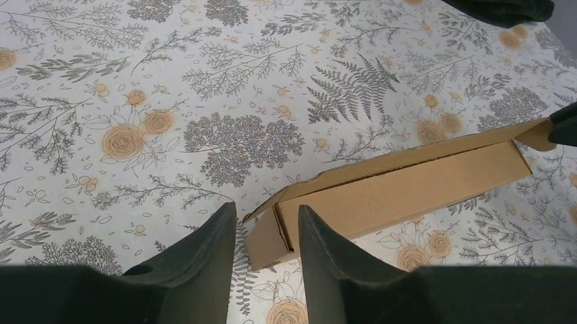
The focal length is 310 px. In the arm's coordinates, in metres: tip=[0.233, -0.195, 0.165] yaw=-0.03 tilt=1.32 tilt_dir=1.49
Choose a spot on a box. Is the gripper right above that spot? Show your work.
Box: pixel (374, 193)
Going straight down, the gripper lands at: (239, 262)
Error right in the image ~ 0.071 m
Error up in the image ~ 0.024 m
Image right, in the arm's axes = (cos(yaw), sin(yaw)) = (cos(-0.03), sin(-0.03)) = (1.000, -0.030)
Image up, in the arm's axes = (-sin(yaw), cos(yaw)) = (0.030, 1.000)
Move = error right * image right + error up * image up = 0.071 * (1.000, -0.030) + 0.024 * (0.030, 1.000) = (0.072, 0.022) m
New position = tip + move = (0.233, -0.195) + (0.072, 0.022) = (0.305, -0.173) m
Distance to move = sqrt(0.072**2 + 0.022**2) = 0.075 m
Lined up (within 0.02 m)? 0.075 >= 0.02, so no
